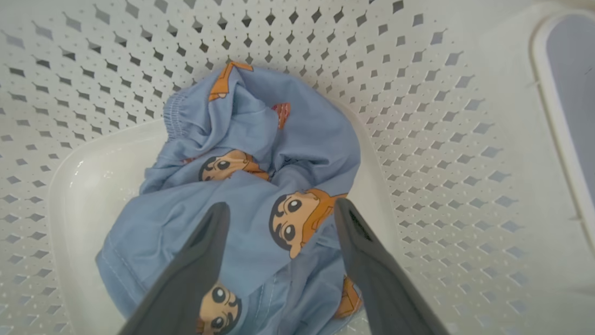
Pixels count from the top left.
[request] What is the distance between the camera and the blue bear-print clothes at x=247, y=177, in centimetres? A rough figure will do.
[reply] Roughly 15 centimetres
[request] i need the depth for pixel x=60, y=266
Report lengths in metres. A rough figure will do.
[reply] Roughly 0.16 metres
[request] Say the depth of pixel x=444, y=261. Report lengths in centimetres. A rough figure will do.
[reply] Roughly 17 centimetres
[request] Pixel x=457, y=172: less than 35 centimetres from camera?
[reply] Yes
